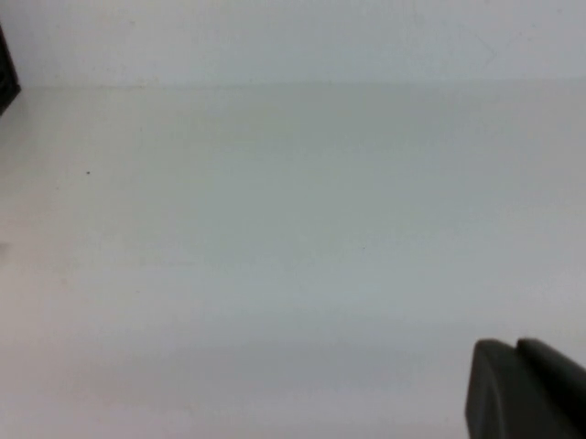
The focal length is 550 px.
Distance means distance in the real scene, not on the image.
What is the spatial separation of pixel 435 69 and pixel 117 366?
408mm

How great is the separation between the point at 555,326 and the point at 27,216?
1.108 ft

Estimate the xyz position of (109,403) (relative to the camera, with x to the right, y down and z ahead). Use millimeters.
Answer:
(-87, 83, 269)

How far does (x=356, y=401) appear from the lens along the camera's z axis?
0.27 m

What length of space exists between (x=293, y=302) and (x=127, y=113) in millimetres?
269

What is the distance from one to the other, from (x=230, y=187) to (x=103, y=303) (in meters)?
0.13

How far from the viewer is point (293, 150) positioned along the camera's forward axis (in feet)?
1.46

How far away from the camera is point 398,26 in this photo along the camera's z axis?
0.51m

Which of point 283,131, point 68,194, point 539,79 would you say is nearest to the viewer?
point 68,194

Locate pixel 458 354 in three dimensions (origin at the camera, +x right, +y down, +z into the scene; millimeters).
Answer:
(87, 64, 291)

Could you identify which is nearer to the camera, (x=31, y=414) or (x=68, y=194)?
(x=31, y=414)

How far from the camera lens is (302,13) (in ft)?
1.65

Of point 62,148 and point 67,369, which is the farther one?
point 62,148

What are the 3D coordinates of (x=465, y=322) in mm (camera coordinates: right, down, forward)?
(96, 50, 307)

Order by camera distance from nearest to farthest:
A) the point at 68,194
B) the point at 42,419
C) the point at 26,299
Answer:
the point at 42,419 → the point at 26,299 → the point at 68,194

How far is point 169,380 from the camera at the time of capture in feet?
0.92

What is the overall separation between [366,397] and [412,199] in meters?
0.17

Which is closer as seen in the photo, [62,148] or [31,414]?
[31,414]

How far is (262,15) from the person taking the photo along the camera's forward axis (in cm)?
50.2

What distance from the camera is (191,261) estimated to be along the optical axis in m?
0.35

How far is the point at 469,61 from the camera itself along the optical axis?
53.5 centimetres

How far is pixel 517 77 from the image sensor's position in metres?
0.54
